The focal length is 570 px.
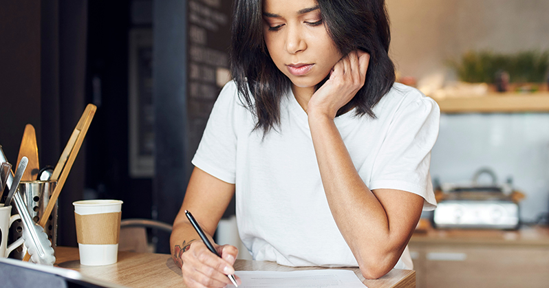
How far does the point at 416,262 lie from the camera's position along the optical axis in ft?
9.39

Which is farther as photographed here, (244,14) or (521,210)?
(521,210)

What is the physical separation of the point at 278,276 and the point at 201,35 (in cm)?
180

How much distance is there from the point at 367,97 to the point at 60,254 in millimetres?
771

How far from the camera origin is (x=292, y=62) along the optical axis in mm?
1206

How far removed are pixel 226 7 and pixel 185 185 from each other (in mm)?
1009

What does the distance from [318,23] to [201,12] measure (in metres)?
1.57

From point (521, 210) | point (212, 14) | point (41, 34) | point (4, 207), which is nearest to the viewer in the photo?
point (4, 207)

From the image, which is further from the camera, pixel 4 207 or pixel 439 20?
pixel 439 20

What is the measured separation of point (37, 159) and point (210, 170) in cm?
40

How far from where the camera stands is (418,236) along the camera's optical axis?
2863 mm

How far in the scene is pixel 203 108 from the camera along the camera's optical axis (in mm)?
2687

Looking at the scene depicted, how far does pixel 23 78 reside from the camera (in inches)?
55.6

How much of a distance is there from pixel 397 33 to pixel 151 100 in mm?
1955

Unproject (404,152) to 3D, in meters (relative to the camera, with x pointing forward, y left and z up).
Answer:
(1.20, -0.27, -0.02)

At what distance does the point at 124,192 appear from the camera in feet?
14.6

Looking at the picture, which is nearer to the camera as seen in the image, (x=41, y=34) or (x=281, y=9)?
(x=281, y=9)

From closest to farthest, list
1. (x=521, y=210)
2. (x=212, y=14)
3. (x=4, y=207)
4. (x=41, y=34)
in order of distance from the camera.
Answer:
(x=4, y=207), (x=41, y=34), (x=212, y=14), (x=521, y=210)

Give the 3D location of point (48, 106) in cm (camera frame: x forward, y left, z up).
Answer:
(165, 65, 11)

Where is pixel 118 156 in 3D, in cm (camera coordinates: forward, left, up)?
(443, 120, -9)

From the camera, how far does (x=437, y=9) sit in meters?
3.53

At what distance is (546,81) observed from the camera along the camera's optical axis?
10.8 ft

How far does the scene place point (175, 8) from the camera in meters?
2.49
